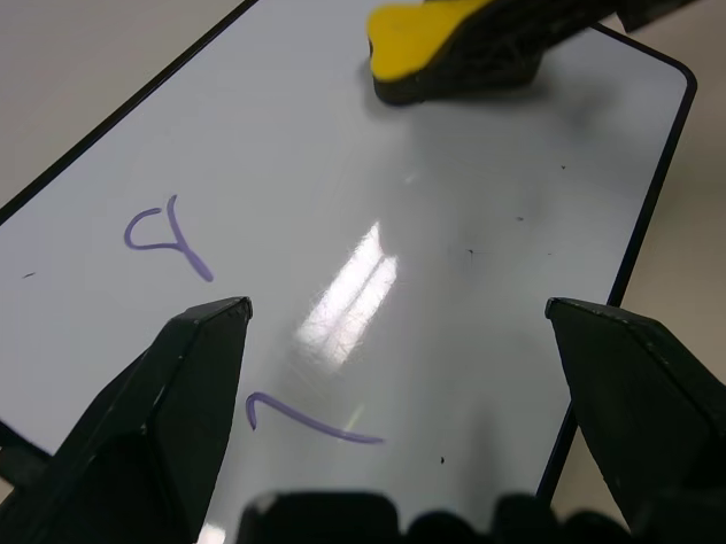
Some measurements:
Question: Farther one, point [656, 145] or point [133, 225]? Reply in plain English.
Answer: Point [656, 145], by depth.

Question: Which one's further back, point [672, 404] or point [517, 433]? Reply in plain English.
Answer: I'd go with point [517, 433].

Question: point [25, 232] further than 7.8 centimeters from cam
Answer: yes

Question: What's the camera's distance to point [165, 113]? Reply in plain English.
Answer: Estimated at 18 centimeters.

Question: I want to know how far point [165, 113] is from point [133, 225]. Reply in plain English.
Answer: About 5 centimeters, straight-line.

Question: Checking: how far is point [288, 276] from my camera right now? Reply in plain English.
Answer: It's roughly 16 centimeters from the lens.

